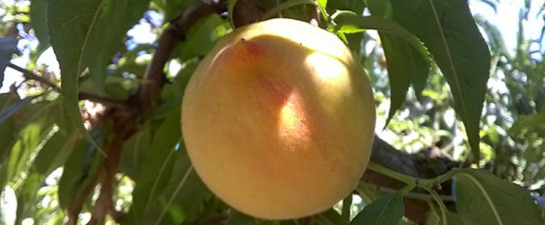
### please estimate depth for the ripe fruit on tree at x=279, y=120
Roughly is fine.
40 centimeters

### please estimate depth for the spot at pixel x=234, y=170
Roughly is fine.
40 centimeters

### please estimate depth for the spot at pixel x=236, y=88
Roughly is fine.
40 centimeters

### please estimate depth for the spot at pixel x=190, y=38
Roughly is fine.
67 centimeters

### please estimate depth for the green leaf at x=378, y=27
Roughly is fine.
45 centimeters

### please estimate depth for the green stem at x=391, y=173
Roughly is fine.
47 centimeters

